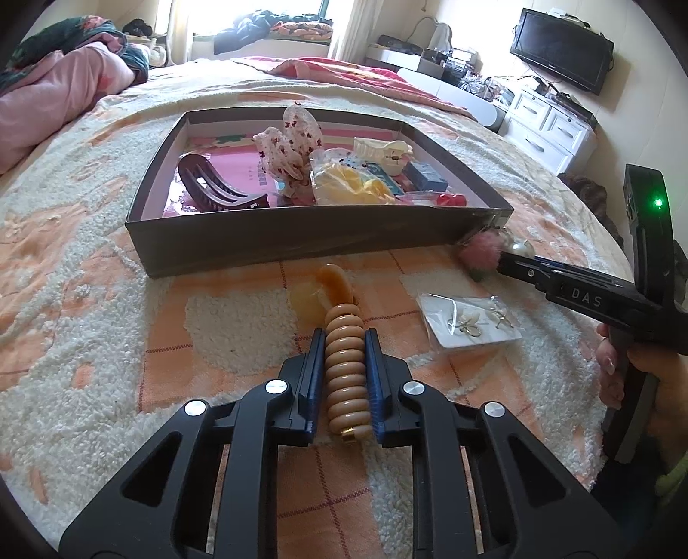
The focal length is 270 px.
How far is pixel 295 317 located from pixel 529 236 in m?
0.291

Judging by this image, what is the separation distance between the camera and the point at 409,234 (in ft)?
0.586

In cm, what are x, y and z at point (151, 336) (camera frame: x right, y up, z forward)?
(-9.2, -3.0, 10.1)

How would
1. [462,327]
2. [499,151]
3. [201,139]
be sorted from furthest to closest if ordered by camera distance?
[499,151], [201,139], [462,327]

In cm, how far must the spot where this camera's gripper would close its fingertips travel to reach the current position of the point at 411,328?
3.9

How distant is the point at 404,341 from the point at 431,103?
0.954 m

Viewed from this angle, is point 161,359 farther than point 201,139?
No

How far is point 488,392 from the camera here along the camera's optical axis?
0.371ft

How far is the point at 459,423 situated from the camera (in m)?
0.062

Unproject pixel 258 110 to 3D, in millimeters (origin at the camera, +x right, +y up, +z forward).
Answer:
(-103, 198, 266)

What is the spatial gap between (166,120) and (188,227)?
14.20 inches

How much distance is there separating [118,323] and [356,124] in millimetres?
348

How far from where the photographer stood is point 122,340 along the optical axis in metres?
0.093

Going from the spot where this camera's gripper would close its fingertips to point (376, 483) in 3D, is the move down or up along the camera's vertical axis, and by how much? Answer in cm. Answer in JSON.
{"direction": "down", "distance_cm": 4.7}

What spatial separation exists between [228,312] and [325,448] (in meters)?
0.078

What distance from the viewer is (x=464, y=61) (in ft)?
5.037

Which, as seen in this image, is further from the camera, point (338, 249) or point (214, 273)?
point (338, 249)

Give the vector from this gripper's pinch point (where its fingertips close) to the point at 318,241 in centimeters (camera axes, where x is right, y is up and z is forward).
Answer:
(-1.4, 5.4, 2.4)

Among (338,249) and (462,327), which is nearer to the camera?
(462,327)

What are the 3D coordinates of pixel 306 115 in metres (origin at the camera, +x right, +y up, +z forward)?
(-0.032, 0.139, 0.203)

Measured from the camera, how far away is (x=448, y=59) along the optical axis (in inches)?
65.35

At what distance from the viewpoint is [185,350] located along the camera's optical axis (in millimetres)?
102

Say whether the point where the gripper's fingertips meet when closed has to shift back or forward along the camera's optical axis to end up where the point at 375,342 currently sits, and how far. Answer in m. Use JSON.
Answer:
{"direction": "back", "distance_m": 0.028}

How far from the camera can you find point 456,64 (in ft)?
5.284

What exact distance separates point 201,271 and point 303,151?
13.0 centimetres

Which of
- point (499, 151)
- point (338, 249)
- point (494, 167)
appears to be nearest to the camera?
point (338, 249)

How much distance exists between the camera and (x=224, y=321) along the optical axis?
0.388ft
